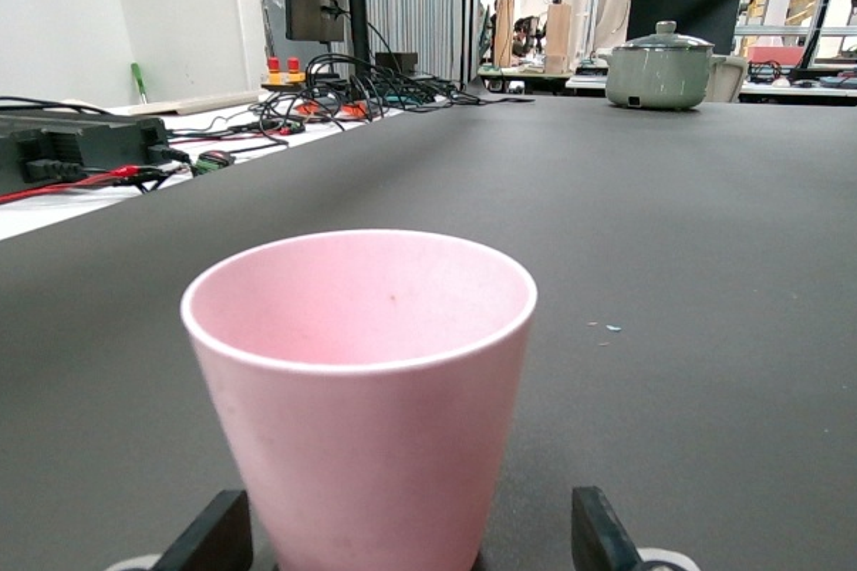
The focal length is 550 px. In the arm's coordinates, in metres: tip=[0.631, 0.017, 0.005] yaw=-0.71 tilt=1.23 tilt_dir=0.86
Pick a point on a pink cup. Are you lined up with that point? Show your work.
Pink cup: pixel (361, 354)
Where the gripper would land if lowered vertically: (414, 528)
Gap right in the picture ≈ -0.015 m
Gap up in the picture ≈ 0.020 m
Picture right, in the arm's axes = (cos(yaw), sin(yaw)) = (cos(-0.71), sin(-0.71)) = (0.758, -0.652)
Picture up, in the arm's axes = (-sin(yaw), cos(yaw)) = (0.652, 0.758)
Move = gap right × picture right + gap up × picture up = -0.015 × (0.758, -0.652) + 0.020 × (0.652, 0.758) = (0.002, 0.025) m
Target = tip + move = (0.631, 0.017) + (0.002, 0.025) = (0.633, 0.042) m
Distance to move = √(0.002² + 0.025²) = 0.025 m
Lined up (within 0.02 m)? 0.025 ≥ 0.02, so no
